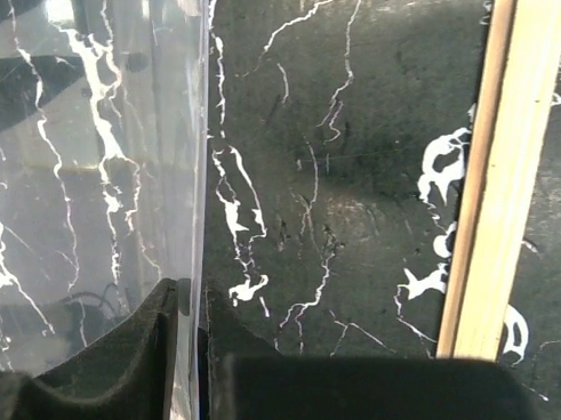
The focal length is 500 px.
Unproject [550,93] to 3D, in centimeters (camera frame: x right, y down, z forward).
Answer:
(9.2, -4.0, 18.6)

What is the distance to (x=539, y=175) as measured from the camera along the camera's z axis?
195 mm

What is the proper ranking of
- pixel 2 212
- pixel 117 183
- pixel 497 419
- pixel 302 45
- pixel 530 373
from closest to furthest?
pixel 497 419, pixel 302 45, pixel 530 373, pixel 117 183, pixel 2 212

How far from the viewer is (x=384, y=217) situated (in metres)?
0.215

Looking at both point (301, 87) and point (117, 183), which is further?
point (117, 183)

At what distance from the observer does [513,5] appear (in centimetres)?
17.9

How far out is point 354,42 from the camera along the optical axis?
0.196 m

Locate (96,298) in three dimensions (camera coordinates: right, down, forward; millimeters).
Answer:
(-106, 51, 272)

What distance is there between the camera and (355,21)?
7.61 inches

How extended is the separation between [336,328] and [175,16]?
0.518ft

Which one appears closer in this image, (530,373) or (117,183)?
(530,373)

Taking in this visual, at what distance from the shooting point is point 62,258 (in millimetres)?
269

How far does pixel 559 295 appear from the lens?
0.208 m

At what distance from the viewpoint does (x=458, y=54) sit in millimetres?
189

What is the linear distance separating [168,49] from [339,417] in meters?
0.207

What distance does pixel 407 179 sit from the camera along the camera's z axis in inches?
8.18

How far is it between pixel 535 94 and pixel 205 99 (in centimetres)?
12.5

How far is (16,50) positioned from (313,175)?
0.522 feet

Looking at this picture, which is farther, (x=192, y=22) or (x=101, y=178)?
(x=101, y=178)

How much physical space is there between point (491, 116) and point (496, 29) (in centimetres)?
3.0

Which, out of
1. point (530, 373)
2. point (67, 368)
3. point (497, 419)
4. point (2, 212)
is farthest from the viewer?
point (2, 212)

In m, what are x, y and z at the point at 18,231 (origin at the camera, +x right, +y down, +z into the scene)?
(-0.153, 0.012, 0.270)

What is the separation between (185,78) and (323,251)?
0.323 ft
